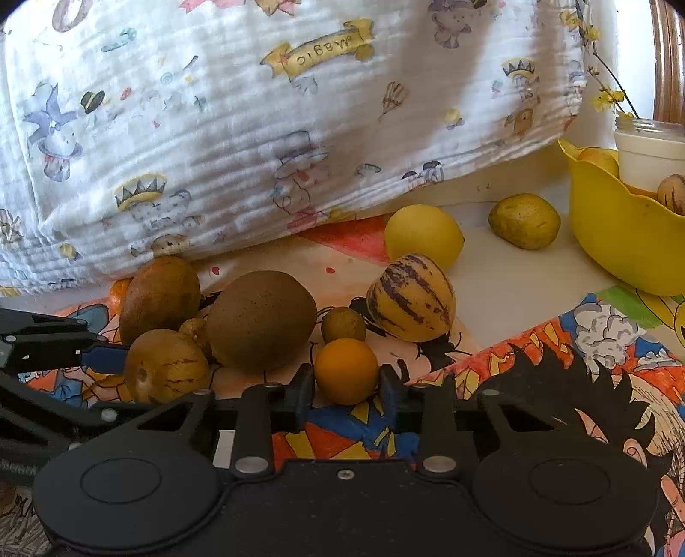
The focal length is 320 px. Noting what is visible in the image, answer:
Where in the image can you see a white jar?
(649,152)

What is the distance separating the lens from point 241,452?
6.0 cm

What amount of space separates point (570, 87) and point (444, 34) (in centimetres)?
15.2

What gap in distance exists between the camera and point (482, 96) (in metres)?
0.201

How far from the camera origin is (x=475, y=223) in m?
0.300

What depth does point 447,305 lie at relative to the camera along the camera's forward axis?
0.169 m

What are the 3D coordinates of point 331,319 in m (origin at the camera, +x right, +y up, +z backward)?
(-0.009, -0.014, -0.184)

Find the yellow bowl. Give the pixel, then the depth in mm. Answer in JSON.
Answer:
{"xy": [617, 240], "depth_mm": 194}

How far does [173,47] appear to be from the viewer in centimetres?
11.9

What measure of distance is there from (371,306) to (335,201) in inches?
3.49

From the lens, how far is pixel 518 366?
16.8cm

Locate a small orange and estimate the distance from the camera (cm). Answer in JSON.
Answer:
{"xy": [346, 371], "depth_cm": 14.5}

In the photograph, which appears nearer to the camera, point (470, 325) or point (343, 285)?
point (470, 325)

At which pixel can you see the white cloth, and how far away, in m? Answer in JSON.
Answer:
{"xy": [300, 129], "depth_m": 0.175}

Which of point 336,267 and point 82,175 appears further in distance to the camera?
point 336,267

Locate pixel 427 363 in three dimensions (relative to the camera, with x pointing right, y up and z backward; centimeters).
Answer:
(4.7, -3.9, -17.8)

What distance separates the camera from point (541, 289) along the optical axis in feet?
0.725

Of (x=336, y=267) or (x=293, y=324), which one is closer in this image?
(x=293, y=324)

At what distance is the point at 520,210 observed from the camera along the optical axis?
253 millimetres

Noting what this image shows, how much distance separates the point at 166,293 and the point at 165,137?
9.5 cm

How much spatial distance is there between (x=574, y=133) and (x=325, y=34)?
278mm
